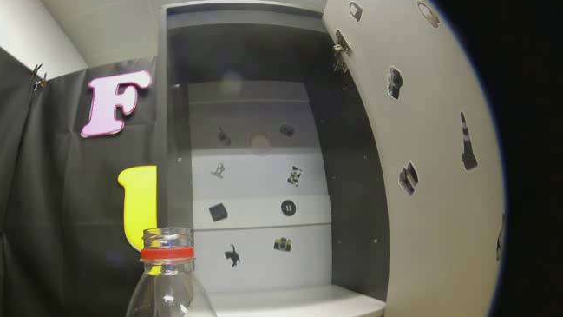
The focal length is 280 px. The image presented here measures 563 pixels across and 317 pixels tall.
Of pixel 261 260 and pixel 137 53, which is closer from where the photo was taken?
pixel 261 260

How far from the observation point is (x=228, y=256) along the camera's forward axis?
63.2cm

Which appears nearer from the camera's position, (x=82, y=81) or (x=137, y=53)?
(x=82, y=81)

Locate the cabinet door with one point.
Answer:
(427, 181)

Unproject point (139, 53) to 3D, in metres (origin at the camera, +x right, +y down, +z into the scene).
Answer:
(-1.406, -1.411, 2.586)

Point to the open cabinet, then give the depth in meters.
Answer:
[266, 181], 0.728 meters

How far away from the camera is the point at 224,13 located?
0.527 metres

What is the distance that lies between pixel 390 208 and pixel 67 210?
89.4cm

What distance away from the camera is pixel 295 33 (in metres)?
0.589

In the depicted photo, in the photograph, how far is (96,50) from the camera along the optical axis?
7.716 ft

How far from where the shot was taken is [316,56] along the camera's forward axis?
685mm

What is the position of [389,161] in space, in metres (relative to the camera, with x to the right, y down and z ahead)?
(0.178, -0.004, 0.427)

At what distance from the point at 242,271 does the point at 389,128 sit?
504mm

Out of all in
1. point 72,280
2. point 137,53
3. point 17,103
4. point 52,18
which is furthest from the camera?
point 137,53

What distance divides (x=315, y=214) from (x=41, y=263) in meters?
0.880

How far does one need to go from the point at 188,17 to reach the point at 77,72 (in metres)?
0.873

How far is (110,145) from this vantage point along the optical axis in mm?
809

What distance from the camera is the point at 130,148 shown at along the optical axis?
82.0cm

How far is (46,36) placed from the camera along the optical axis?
1559 millimetres
